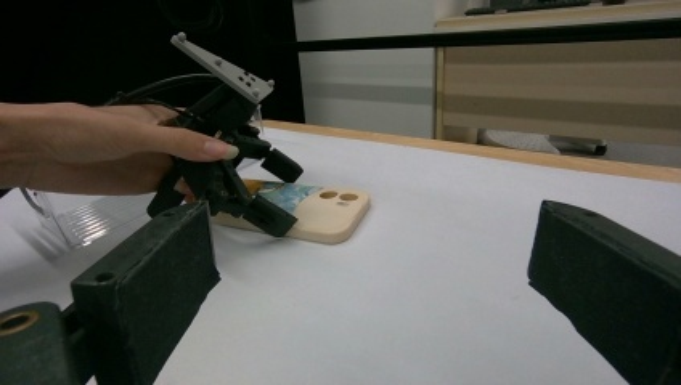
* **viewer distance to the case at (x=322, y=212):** 31.5 centimetres
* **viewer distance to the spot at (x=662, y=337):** 6.1 centimetres
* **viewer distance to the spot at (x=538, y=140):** 175.0 centimetres
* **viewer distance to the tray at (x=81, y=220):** 35.3 centimetres
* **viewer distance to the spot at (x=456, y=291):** 22.8 centimetres
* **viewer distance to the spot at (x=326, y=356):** 19.4 centimetres
